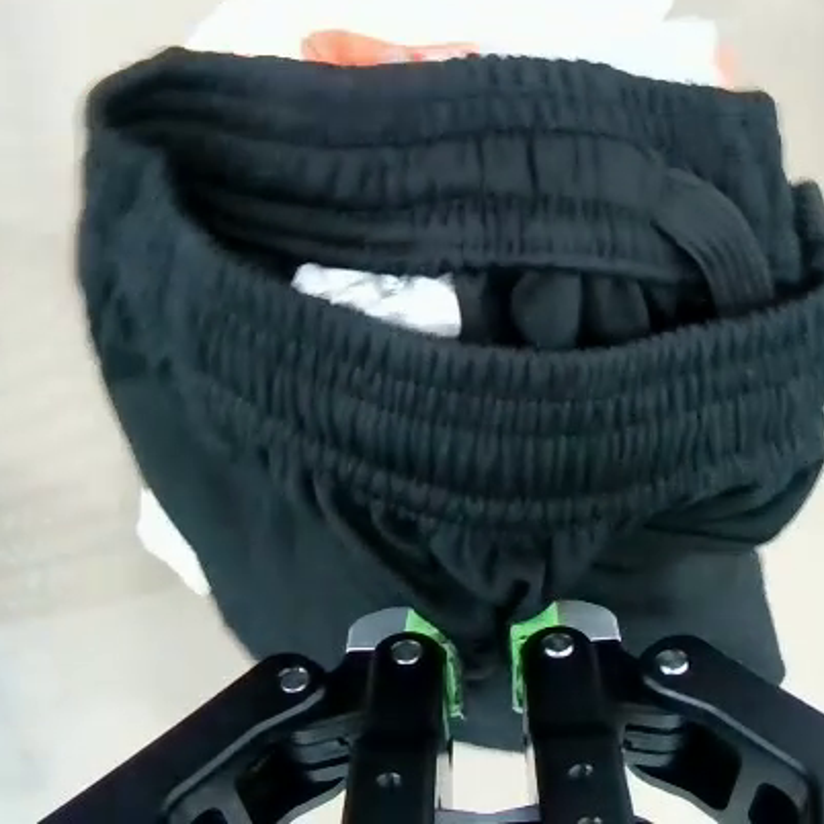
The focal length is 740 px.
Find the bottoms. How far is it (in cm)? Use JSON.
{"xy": [480, 396], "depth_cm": 10.5}
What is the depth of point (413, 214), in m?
0.115
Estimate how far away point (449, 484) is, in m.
0.110
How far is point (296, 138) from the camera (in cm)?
11.7
